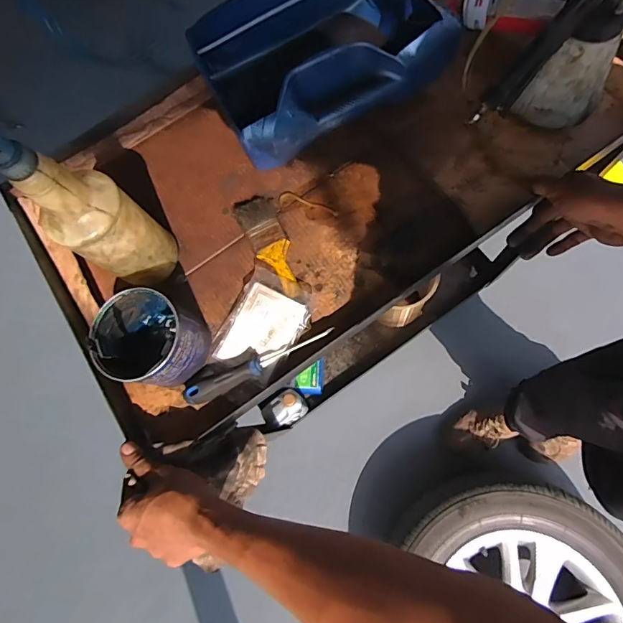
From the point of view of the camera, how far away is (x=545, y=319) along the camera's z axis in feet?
3.96

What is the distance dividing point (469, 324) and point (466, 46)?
0.83 meters

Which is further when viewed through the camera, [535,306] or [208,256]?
[535,306]

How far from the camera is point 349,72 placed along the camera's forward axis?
0.52 m

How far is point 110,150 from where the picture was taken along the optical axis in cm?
64.5

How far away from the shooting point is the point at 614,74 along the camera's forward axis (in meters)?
0.57

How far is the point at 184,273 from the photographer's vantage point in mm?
585

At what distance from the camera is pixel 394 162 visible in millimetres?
583

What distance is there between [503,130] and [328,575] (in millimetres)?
567

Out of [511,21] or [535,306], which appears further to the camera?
[535,306]

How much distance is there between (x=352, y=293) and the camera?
54.5 centimetres

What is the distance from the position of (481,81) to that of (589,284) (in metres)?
0.78

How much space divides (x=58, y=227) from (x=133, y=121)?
28.9cm

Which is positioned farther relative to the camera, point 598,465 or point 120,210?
point 598,465

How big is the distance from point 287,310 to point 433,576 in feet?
1.05

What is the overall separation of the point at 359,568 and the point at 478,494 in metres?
0.82

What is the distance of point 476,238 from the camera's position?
1.720 feet

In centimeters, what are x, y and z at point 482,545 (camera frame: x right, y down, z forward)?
(40.2, 54.8, 100.9)

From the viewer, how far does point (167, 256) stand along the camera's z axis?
0.56 meters

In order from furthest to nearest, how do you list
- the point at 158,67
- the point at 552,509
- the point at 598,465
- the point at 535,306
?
the point at 158,67 → the point at 535,306 → the point at 552,509 → the point at 598,465

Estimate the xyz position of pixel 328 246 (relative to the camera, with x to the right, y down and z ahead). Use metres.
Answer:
(0.023, -0.087, 0.564)

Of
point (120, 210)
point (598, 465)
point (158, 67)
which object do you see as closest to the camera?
point (120, 210)

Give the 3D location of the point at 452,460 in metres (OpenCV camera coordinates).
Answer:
(0.391, 0.411, 1.185)
